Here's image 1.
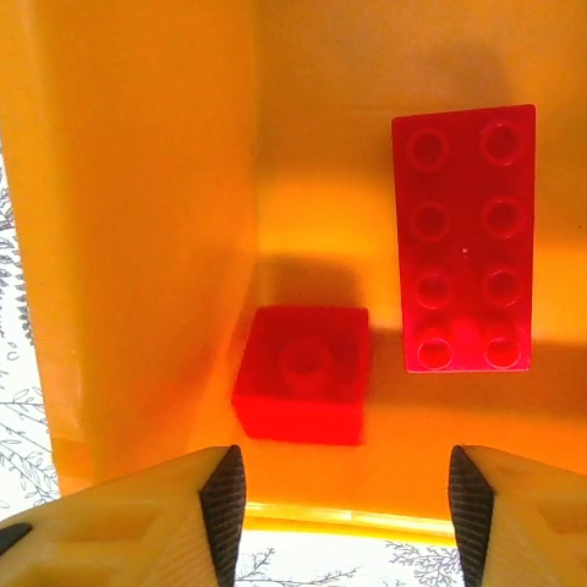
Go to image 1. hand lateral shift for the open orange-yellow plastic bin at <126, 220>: 3.6 cm left
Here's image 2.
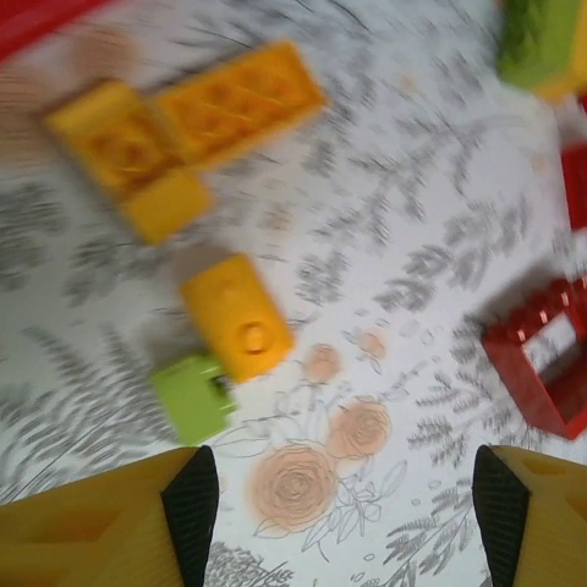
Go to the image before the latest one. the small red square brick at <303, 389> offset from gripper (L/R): 1.0 cm left
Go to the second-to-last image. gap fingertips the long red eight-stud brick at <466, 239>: 5.7 cm
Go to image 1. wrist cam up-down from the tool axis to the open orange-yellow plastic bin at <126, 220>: 4.9 cm up
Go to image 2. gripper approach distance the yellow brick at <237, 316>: 9.3 cm
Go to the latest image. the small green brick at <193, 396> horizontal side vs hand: Left
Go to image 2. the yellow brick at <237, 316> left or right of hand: Left
